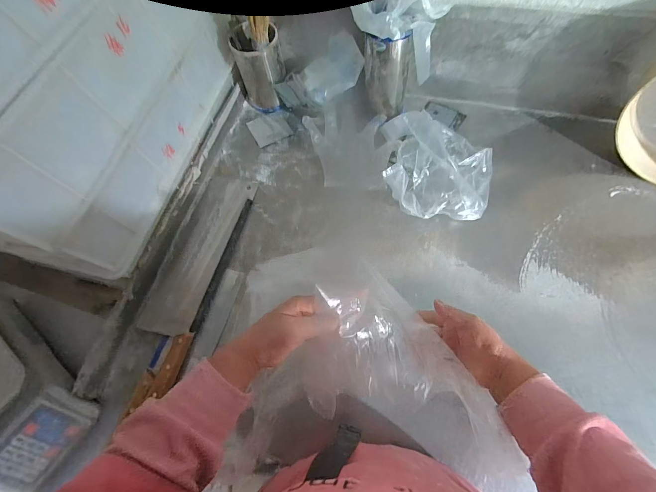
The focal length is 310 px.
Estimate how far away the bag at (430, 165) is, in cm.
60.4
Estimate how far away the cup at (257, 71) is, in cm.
71.9
